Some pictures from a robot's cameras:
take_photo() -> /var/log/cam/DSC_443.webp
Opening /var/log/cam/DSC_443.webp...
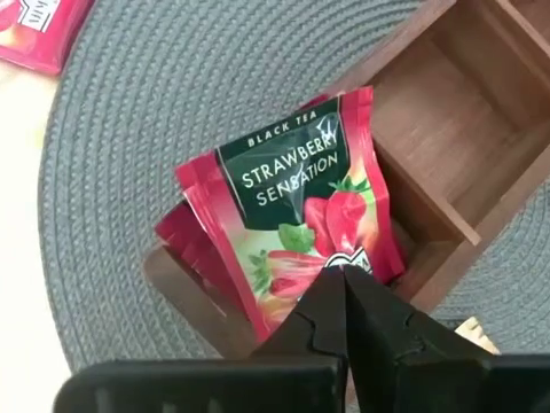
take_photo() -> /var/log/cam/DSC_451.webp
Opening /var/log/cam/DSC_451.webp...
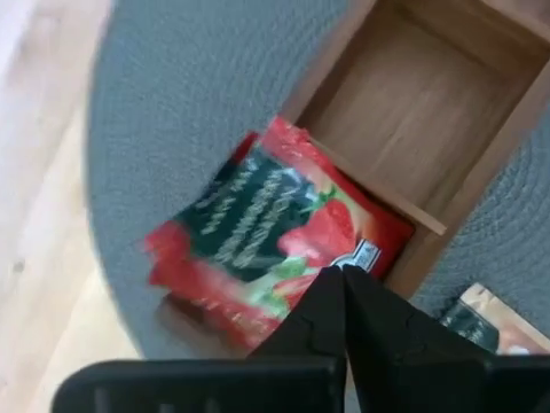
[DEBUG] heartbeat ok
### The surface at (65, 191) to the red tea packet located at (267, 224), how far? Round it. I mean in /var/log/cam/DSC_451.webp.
Estimated: 5 inches.

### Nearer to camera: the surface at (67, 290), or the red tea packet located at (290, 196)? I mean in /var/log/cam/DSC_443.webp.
The closer one is the red tea packet located at (290, 196).

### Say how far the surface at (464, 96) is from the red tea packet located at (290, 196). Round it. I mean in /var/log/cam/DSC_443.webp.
They're about 5 inches apart.

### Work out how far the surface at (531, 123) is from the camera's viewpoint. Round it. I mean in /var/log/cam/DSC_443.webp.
Approximately 6 inches.

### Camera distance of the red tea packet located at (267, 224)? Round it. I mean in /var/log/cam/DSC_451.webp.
5 inches from the camera.

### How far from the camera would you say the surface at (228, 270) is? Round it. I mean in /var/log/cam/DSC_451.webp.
The camera is 5 inches from the surface at (228, 270).

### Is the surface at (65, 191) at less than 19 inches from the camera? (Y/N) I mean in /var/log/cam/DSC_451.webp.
Y.

